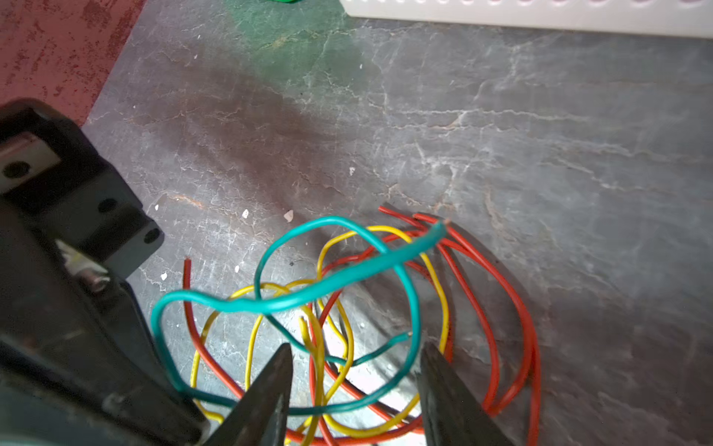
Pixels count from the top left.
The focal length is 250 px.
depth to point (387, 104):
17.6 centimetres
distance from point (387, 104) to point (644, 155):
13.4 centimetres
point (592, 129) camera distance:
12.2 centimetres
